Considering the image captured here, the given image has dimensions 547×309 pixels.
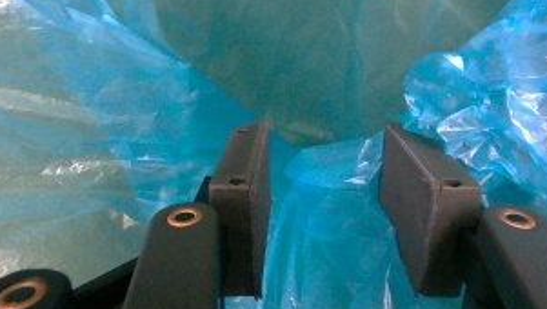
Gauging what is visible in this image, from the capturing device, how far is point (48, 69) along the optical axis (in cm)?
11.5

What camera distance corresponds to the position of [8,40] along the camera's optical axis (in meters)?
0.11

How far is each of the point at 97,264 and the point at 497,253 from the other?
11.3 cm

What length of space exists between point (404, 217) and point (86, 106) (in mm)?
99

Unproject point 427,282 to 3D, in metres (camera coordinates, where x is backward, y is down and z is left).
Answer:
(-0.078, 0.026, -0.031)

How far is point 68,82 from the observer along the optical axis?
119 mm

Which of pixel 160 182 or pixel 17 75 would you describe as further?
pixel 160 182

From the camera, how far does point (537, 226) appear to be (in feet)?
0.21

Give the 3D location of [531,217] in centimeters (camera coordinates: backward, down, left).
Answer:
(-6.6, 1.1, -4.5)

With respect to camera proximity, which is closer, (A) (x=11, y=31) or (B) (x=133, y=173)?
(A) (x=11, y=31)

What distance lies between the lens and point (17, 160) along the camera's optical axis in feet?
0.40

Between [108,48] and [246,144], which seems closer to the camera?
[246,144]

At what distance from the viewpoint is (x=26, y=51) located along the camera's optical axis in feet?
0.36

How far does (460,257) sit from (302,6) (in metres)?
0.09

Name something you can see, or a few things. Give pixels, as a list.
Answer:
- blue bag [318,188]

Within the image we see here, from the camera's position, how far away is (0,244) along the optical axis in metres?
0.12

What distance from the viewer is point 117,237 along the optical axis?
0.13m

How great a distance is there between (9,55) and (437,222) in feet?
0.38
